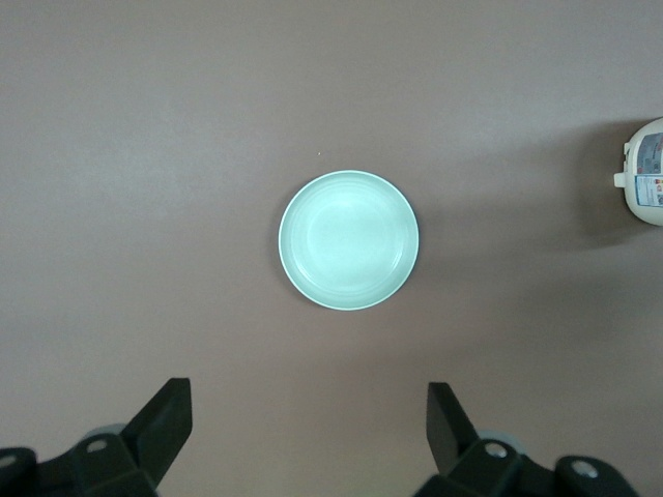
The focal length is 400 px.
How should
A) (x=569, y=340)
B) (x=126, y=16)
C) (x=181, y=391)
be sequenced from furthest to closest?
(x=569, y=340) → (x=126, y=16) → (x=181, y=391)

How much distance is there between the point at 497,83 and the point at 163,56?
0.432m

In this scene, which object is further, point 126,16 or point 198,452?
point 198,452

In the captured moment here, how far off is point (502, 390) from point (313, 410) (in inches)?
10.86

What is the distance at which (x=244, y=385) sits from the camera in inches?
22.68

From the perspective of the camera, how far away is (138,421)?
4.44 inches

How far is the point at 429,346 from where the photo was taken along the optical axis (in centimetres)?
57.0

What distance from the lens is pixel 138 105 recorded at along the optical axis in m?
0.521

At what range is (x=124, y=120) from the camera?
0.524m

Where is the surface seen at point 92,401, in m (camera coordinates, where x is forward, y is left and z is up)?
(0.580, 0.351, -0.214)

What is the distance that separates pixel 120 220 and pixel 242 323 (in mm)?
218

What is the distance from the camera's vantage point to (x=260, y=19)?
1.661ft

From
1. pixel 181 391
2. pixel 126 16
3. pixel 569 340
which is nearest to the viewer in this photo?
pixel 181 391

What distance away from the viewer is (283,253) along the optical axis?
53.5 centimetres

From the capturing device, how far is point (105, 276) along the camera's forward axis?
554 mm

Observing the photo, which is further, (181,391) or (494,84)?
(494,84)

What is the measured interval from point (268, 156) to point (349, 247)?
16.2cm

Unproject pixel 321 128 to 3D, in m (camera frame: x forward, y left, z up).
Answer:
(0.527, 0.017, 0.164)

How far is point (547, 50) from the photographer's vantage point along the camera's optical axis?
0.512 meters

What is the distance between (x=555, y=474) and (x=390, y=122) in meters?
0.487

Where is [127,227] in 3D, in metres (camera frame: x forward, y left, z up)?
(0.545, 0.281, 0.036)

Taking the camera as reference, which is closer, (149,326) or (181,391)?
(181,391)

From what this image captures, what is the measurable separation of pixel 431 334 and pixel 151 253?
405 mm
